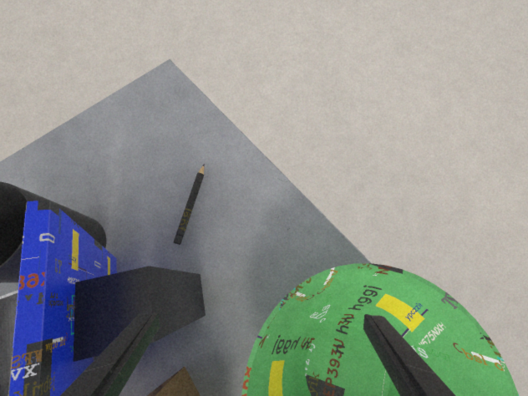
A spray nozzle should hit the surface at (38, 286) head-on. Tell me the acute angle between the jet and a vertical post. 19 deg
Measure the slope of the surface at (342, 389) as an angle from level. 0 deg
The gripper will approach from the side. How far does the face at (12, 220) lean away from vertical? 1 deg
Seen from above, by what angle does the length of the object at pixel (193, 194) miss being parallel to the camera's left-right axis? 77 deg
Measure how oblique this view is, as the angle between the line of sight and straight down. 19 deg
